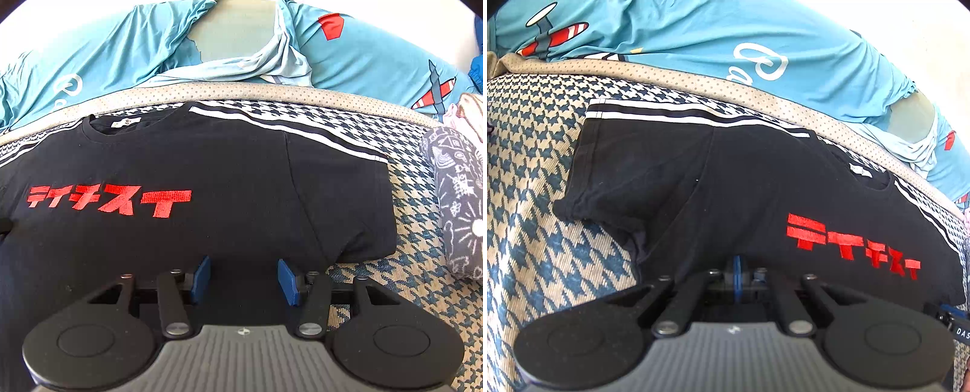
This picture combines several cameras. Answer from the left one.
1. Which is closest to the camera between the point at (321, 221) and the point at (66, 90)?
The point at (321, 221) is the nearer one.
2. Depth-wise, which is further back, the point at (183, 293) or the point at (358, 122)?
The farther one is the point at (358, 122).
3. I'd like to know which is nearer the camera: the point at (393, 197) or the point at (99, 88).
Pretty sure it's the point at (393, 197).
4. How far away does the point at (348, 44) sit from the point where this was shot, in inches?
Roughly 11.7 inches.
